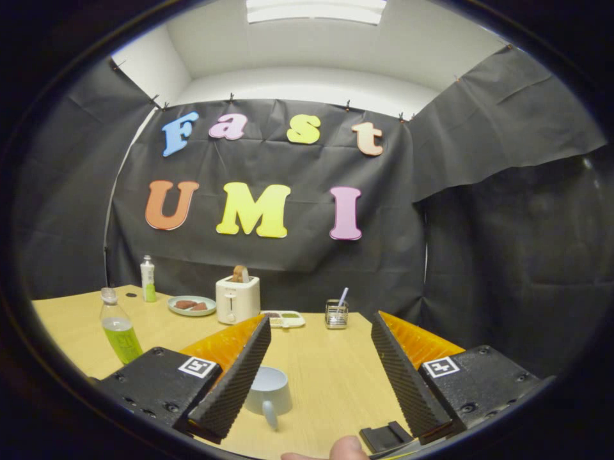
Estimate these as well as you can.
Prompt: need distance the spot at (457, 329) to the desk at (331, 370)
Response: ~657 millimeters

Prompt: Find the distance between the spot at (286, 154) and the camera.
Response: ~1041 millimeters

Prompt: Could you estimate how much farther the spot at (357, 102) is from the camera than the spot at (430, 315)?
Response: ~346 millimeters

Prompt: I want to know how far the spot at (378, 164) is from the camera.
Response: ~1047 millimeters

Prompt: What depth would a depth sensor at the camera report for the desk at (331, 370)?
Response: ~346 millimeters

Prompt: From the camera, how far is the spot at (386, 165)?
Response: ~1041 millimeters

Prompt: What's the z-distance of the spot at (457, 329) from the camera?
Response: ~600 millimeters

